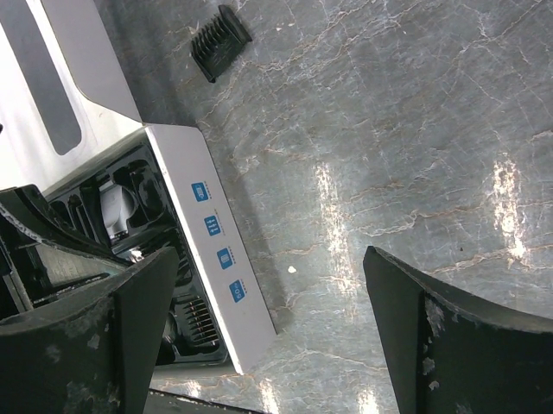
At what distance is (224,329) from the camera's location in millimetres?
257

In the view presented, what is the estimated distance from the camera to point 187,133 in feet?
0.957

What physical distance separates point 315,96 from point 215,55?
93 millimetres

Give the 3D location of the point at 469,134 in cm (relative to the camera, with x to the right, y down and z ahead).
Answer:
(12.3, -4.6, 21.2)

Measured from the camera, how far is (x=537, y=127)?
0.196 metres

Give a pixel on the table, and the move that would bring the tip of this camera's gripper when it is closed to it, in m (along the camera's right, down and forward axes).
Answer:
(389, 129), offset (0.081, -0.075, 0.085)

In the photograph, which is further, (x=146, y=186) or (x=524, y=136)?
(x=146, y=186)

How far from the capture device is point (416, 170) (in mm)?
231

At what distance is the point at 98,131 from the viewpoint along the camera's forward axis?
0.926 ft

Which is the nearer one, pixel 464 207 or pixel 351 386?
pixel 464 207

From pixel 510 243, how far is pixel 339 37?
0.588ft

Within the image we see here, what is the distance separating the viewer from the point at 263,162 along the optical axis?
0.933 feet

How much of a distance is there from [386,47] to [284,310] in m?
0.225

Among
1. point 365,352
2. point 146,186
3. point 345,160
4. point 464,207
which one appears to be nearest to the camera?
point 464,207

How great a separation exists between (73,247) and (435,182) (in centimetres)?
25.5

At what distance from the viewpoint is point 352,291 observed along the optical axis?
0.880ft

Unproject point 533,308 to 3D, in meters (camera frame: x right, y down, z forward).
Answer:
(0.165, 0.064, 0.213)

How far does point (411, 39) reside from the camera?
21.7cm
